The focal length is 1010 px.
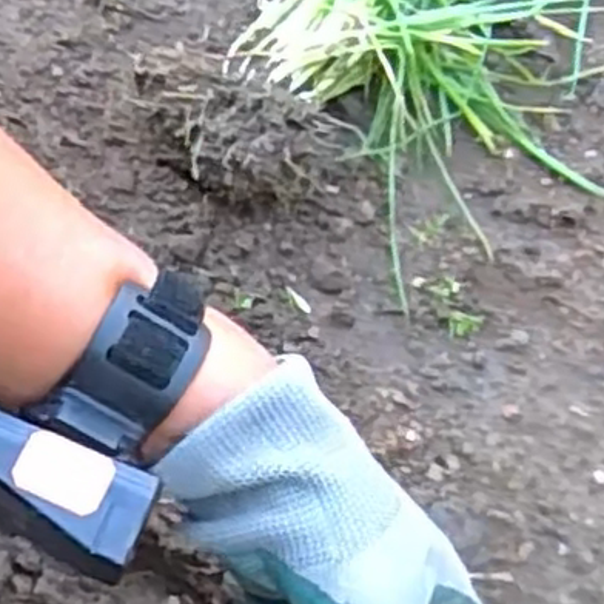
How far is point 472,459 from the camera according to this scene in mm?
599

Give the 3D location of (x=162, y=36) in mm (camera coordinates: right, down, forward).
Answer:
(-99, -189, 707)

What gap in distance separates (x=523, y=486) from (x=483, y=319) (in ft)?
0.34

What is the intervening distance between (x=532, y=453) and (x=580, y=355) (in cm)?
7.3

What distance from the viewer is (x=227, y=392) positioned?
0.34m

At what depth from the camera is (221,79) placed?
61.5cm

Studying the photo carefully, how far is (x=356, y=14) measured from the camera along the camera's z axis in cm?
62.5

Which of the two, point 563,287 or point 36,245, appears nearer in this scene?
point 36,245

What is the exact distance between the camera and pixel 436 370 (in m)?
0.62

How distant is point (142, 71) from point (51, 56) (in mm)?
108

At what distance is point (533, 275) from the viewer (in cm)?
64.1

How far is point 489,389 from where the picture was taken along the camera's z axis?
0.62 meters

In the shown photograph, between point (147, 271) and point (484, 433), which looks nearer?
point (147, 271)

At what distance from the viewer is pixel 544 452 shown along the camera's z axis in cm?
60.9

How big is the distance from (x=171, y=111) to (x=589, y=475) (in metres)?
0.33

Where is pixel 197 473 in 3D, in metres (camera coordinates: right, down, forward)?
(-0.035, 0.057, 0.344)

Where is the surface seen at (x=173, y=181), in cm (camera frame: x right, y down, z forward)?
(-8.4, -7.9, 65.4)

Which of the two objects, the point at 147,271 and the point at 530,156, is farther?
the point at 530,156

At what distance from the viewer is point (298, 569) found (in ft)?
1.12

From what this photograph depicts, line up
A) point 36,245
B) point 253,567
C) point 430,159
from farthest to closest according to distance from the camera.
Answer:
point 430,159 > point 253,567 > point 36,245

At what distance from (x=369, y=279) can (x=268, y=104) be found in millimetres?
128

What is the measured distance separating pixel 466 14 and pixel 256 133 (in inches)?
6.44

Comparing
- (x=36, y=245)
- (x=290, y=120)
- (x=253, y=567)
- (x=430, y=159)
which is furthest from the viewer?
(x=430, y=159)
